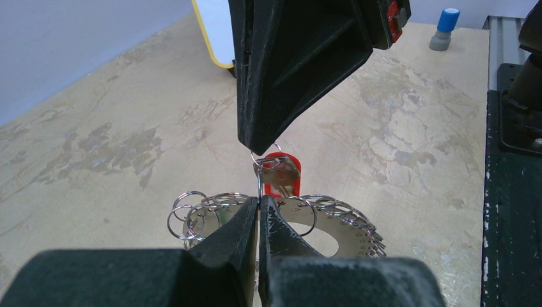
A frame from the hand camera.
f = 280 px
**Question:** Is the red-headed key seen at (282,174) further back in the scene than the spot at (289,135)? Yes or no?
**Answer:** No.

**Question:** I'm trying to figure out if the spot at (280,243) or the spot at (324,21) is closer to the camera. Which? Answer in a sentence.
**Answer:** The spot at (280,243) is nearer the lens.

**Question:** In the actual world, the spot at (324,21) is how far from the red-headed key seen at (282,174) in cm? Tell me briefly.
**Answer:** Around 8.0 centimeters.

**Question:** Can you measure the spot at (461,224) to the spot at (29,245) in cm? Answer in a sentence.
**Answer:** I'd say 46.0 centimeters.

